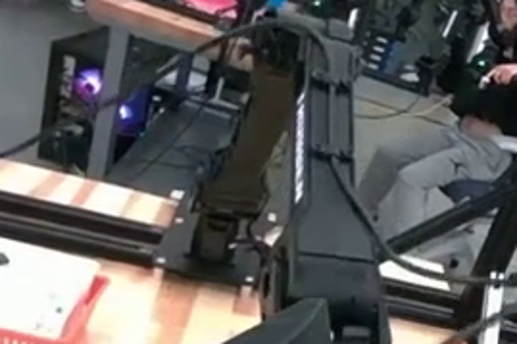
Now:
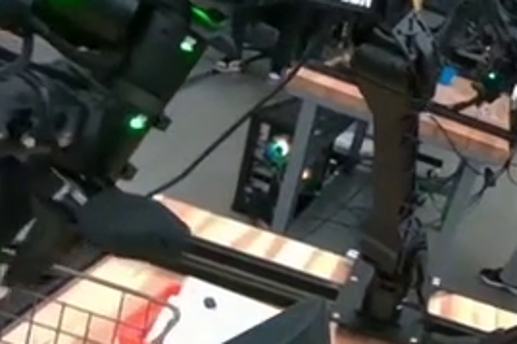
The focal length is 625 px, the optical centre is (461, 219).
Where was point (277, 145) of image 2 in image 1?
[87, 81]
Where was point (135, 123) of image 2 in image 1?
moved
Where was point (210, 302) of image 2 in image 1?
[1, 258]
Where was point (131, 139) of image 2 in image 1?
moved
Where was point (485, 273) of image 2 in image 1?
hidden
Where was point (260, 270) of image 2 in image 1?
[66, 218]
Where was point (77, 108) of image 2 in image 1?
moved
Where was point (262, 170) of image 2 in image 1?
[70, 109]
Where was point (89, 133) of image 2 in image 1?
moved
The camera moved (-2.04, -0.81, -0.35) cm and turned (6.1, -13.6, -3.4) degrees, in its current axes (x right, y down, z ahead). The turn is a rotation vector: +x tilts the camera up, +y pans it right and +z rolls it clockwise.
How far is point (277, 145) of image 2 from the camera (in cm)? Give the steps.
Same point in image 1: (87, 81)
Lens distortion: small
With the camera's turn undone = (87, 81) rotated by (-6.1, 13.6, 3.4) degrees = (277, 145)
Parallax in x = 277 - 277 = 0 px, too small to triangulate
Depth ≈ 275.6 cm
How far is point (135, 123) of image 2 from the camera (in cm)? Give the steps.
Same point in image 1: it moved, so can't triangulate
Depth ≈ 39.8 cm
